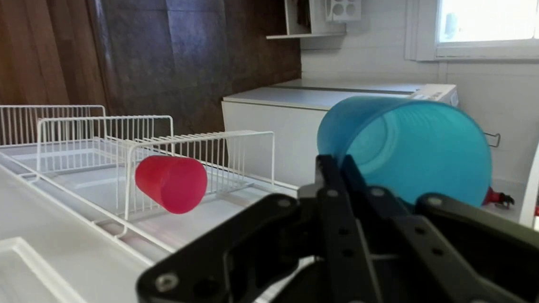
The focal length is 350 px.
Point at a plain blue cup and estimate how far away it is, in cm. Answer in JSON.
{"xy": [414, 142], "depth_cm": 19.8}
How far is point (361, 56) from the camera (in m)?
1.870
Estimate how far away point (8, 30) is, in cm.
100.1
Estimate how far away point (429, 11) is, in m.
1.593
